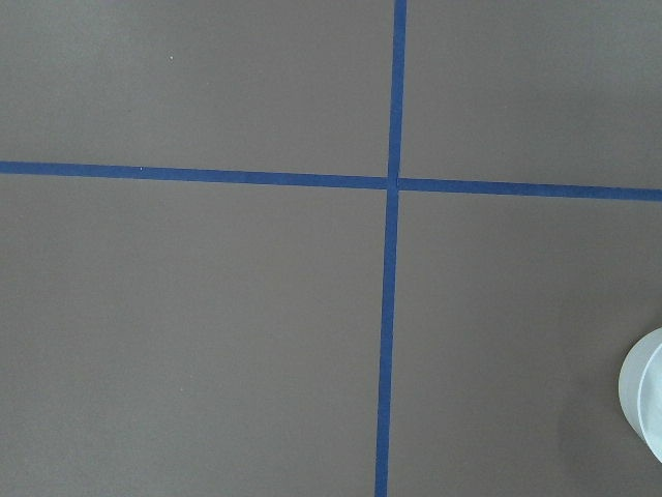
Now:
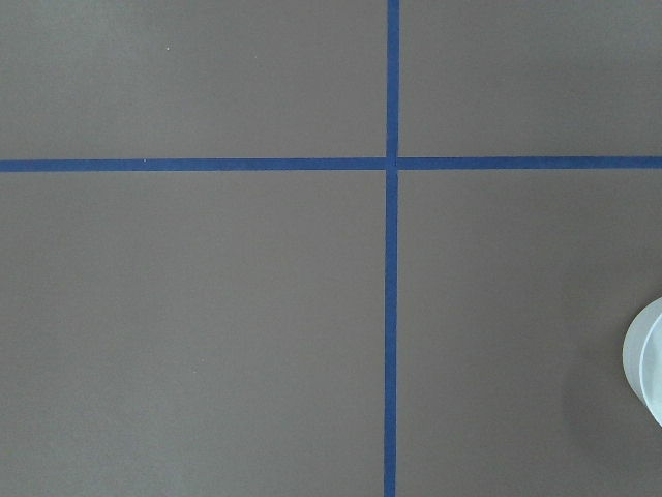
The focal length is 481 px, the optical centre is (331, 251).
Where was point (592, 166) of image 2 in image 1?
[591, 195]
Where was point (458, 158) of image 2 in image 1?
[460, 182]
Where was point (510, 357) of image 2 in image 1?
[506, 385]
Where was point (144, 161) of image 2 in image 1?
[140, 169]
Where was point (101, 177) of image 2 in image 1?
[95, 184]
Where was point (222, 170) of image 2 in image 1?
[221, 182]
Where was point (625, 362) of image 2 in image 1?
[621, 393]
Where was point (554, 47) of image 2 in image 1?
[556, 77]
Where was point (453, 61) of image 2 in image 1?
[457, 86]
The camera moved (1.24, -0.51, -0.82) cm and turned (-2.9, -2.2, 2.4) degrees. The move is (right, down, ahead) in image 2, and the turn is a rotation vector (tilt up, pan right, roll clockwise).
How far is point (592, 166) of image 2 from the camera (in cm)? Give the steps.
In image 1: (591, 195)
Lens distortion: small
With the camera's turn undone = (591, 195) rotated by (2.9, 2.2, -2.4) degrees = (614, 157)
Disparity in x = 614 - 592 = 22 px
Pixels from centre = 614 - 331 = 283 px
Depth = (focal length * move right - pixels from centre * move ahead) / disparity = (481 * 1.24 - 283 * (-0.82)) / 22 = (596.44 - (-232.06)) / 22 = 828.5 / 22 = 37.7 cm
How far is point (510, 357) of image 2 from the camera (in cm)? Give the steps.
In image 1: (506, 385)
Lens distortion: small
With the camera's turn undone = (506, 385) rotated by (2.9, 2.2, -2.4) degrees = (530, 353)
Disparity in x = 530 - 510 = 20 px
Pixels from centre = 530 - 331 = 199 px
Depth = (focal length * move right - pixels from centre * move ahead) / disparity = (481 * 1.24 - 199 * (-0.82)) / 20 = (596.44 - (-163.18)) / 20 = 759.62 / 20 = 38.0 cm
